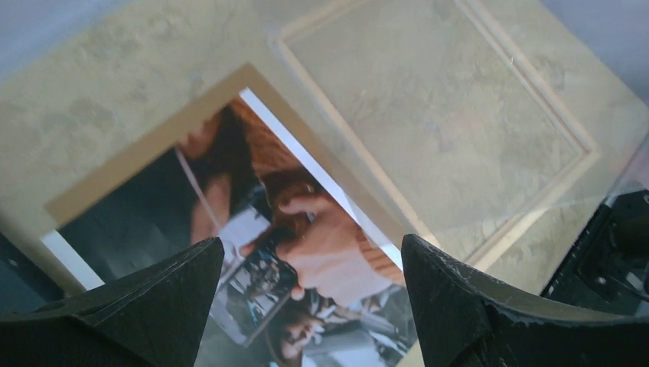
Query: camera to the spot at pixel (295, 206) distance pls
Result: 17 in
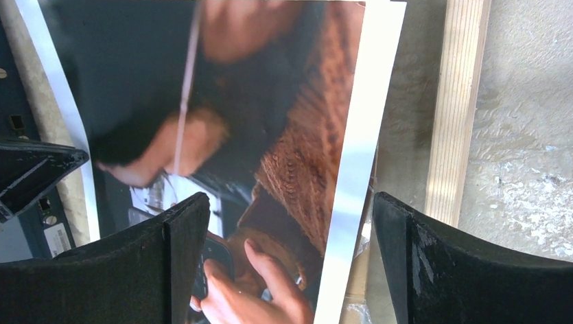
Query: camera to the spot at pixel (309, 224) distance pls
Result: 8 in
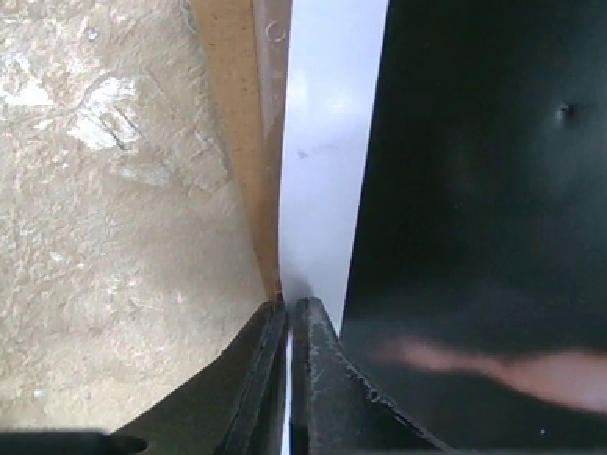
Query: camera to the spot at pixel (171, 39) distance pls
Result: 5 in
